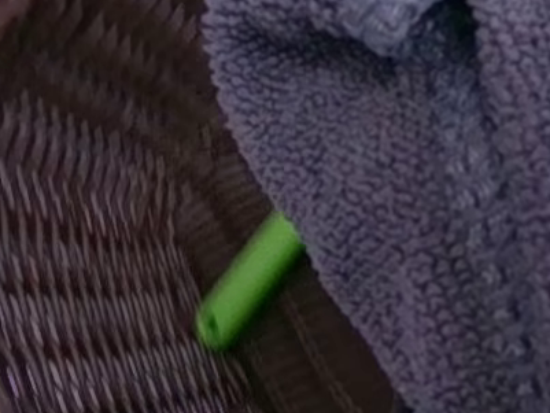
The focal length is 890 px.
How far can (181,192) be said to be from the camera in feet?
1.138

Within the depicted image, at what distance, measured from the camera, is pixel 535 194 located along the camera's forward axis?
69 millimetres

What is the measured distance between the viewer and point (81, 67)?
297 millimetres

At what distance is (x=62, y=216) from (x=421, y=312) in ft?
0.826

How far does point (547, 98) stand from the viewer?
0.227ft

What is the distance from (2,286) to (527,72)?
244mm

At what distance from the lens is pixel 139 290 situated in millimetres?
325

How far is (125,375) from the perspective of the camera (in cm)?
29.9

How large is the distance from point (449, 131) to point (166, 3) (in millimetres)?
225

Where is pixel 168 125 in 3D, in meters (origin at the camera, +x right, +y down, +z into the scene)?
(-0.034, -0.027, 0.328)

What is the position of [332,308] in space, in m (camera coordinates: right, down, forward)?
(0.021, 0.036, 0.316)

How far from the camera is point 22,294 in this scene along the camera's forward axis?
0.959ft

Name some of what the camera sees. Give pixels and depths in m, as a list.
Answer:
- cloth (538, 190): 0.069 m
- basket (58, 354): 0.289 m

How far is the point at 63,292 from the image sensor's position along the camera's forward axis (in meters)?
0.304
